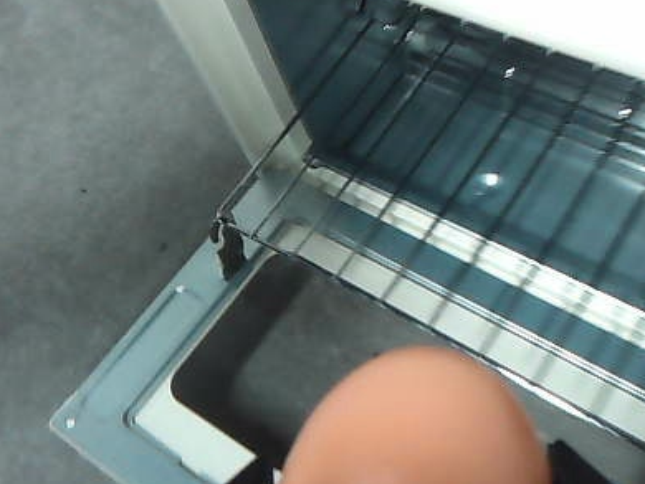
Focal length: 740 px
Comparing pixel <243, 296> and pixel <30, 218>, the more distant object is pixel <30, 218>.
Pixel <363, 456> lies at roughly 9.4 centimetres from the camera.
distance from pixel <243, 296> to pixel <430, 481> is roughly 33.0 centimetres
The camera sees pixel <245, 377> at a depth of 38.8 centimetres.
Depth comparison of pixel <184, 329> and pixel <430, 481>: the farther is pixel <184, 329>.
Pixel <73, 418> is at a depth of 39.3 centimetres.
